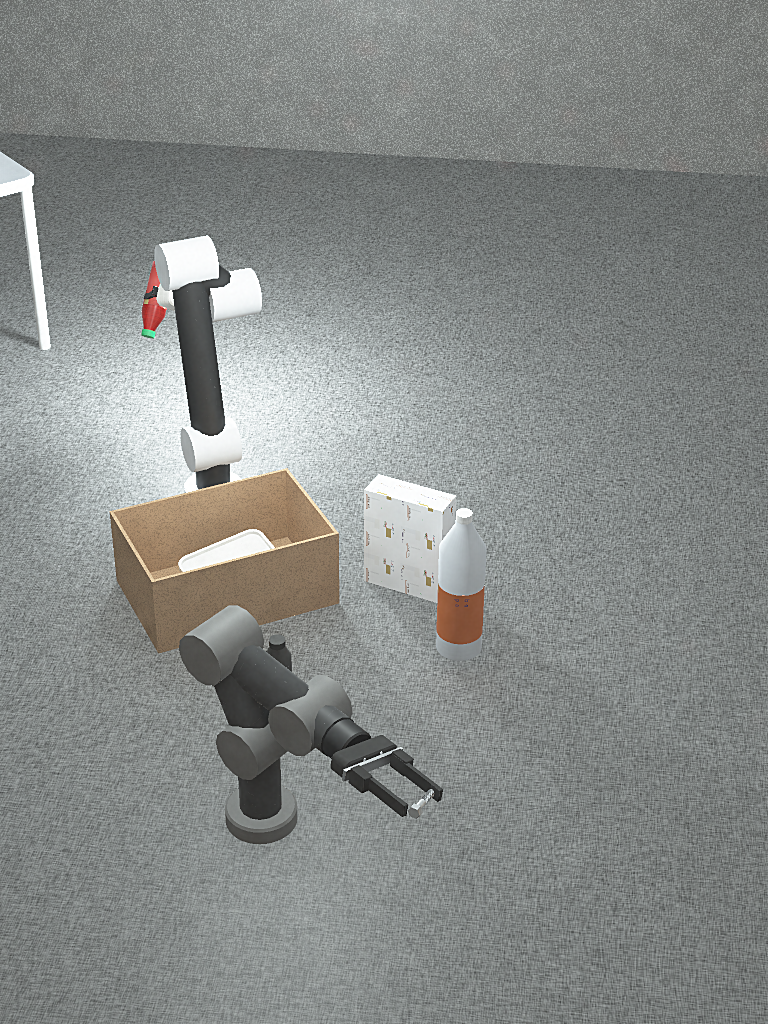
Width-wise, the bottle seen at (461, 590) comes in at 0.09 m.
